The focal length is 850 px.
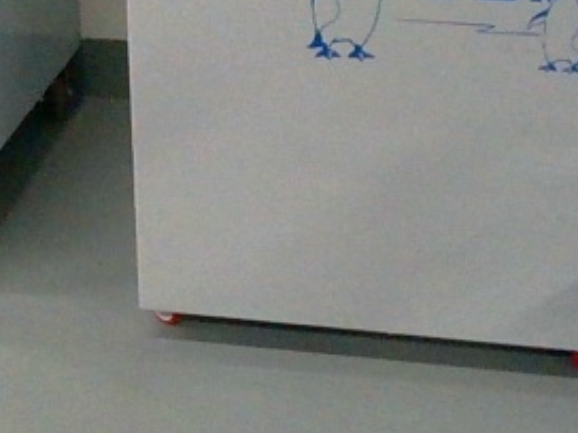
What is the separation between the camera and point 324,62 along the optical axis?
70.8 cm

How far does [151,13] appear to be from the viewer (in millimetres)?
694

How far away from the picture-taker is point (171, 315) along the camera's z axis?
2.896 feet

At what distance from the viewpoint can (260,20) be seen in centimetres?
69.2

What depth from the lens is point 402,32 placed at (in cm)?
68.9

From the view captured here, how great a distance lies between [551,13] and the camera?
66.9cm
